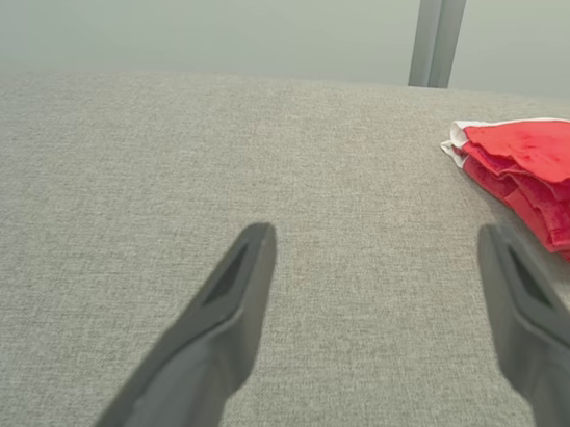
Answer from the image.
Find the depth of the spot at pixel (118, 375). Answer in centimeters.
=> 20 cm
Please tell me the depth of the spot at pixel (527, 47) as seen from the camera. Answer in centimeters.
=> 73 cm
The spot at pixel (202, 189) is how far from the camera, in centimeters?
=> 30 cm
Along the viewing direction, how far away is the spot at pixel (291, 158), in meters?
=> 0.33 m
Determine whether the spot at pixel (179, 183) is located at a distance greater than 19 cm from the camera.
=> Yes
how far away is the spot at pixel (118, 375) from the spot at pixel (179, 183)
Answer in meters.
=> 0.13 m
